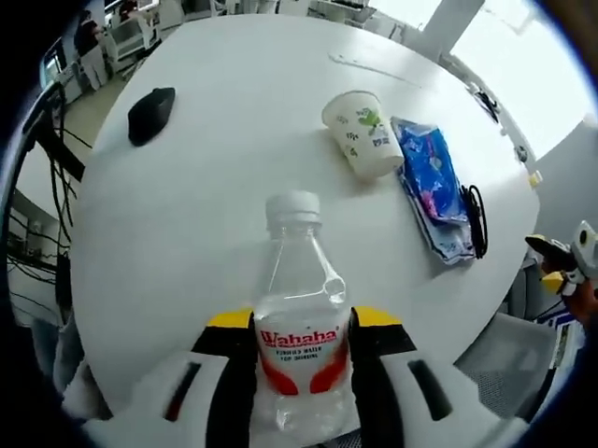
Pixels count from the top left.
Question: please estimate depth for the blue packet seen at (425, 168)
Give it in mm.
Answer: About 210mm.

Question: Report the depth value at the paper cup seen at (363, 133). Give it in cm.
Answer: About 16.3cm.

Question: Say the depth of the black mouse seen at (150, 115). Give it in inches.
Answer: About 5.9in.

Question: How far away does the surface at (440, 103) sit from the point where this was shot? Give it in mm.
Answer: About 391mm.

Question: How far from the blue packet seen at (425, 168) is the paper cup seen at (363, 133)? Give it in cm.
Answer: About 11.2cm.

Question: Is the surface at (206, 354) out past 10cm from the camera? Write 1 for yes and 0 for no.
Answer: 0

